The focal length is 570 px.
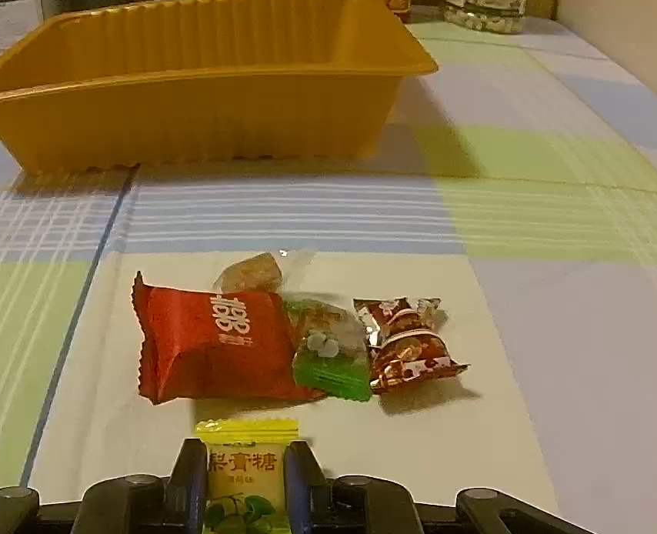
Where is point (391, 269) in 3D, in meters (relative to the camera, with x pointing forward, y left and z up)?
(0.257, -0.028, -0.001)

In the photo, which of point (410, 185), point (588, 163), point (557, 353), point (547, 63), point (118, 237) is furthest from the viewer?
point (547, 63)

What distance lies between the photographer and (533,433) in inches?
7.37

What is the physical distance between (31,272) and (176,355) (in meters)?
0.13

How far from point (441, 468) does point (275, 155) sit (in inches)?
8.39

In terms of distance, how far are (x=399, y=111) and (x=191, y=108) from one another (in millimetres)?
161

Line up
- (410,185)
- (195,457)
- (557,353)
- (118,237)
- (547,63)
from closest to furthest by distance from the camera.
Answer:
(195,457)
(557,353)
(118,237)
(410,185)
(547,63)

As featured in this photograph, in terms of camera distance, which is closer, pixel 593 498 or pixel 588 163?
pixel 593 498

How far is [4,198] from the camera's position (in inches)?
11.88

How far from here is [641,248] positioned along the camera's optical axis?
282mm

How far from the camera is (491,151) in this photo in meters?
0.36

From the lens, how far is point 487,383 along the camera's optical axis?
0.20 metres

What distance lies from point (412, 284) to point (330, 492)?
160 millimetres

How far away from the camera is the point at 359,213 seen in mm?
291

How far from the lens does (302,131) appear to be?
31.8 centimetres

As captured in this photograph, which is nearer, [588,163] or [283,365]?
[283,365]

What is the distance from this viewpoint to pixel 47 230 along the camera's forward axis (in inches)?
10.92

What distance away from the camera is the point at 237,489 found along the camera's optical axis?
0.12 m

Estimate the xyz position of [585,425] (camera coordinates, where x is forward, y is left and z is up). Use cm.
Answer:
(19.0, -9.5, -5.5)

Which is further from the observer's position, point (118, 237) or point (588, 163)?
point (588, 163)

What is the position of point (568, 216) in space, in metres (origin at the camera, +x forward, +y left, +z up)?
(0.300, -0.133, 0.029)

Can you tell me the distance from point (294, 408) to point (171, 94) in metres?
0.18

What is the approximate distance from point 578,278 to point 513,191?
3.06 inches
